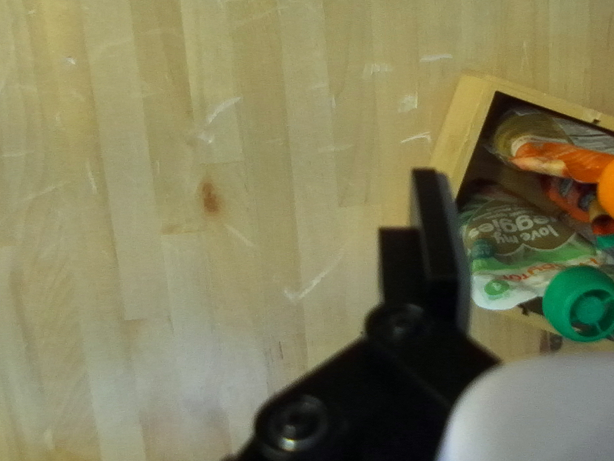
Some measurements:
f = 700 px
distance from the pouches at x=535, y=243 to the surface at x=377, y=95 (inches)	5.4
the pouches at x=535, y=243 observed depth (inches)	14.2
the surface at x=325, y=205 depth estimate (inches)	17.6
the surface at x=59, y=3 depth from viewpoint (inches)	15.9
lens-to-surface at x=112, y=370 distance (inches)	18.5
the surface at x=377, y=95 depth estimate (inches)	16.9
